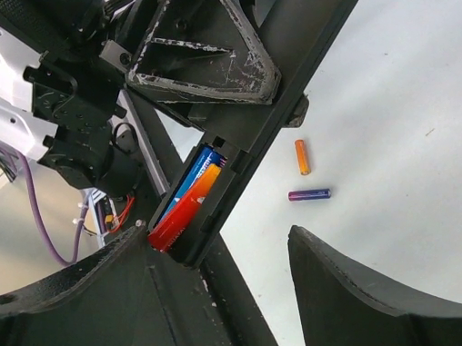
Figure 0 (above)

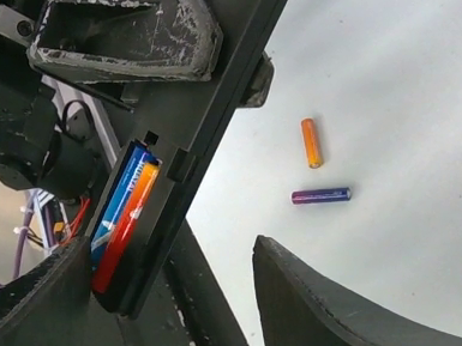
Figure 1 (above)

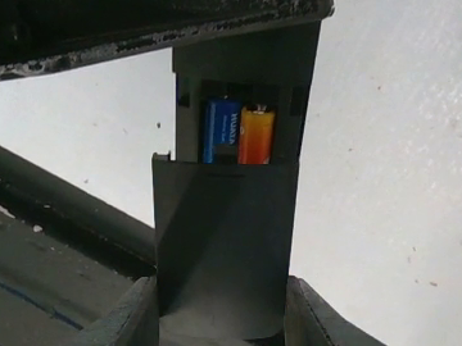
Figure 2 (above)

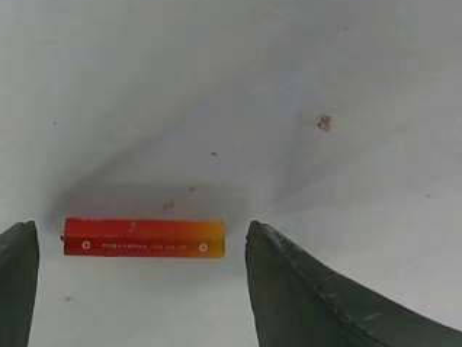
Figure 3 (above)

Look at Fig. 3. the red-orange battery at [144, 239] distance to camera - 15.2 centimetres
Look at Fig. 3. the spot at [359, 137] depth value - 15.9 centimetres
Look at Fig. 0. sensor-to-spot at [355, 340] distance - 7.5 centimetres
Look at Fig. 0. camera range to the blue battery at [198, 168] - 15.8 centimetres
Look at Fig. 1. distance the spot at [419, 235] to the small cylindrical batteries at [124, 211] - 24.2 centimetres
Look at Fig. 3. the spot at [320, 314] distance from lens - 9.0 centimetres
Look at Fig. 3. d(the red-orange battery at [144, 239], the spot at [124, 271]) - 1.5 centimetres
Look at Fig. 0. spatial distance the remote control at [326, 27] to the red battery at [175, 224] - 9.8 centimetres
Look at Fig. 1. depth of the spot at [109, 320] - 41.5 centimetres
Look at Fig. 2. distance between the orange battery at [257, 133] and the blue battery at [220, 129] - 1.1 centimetres
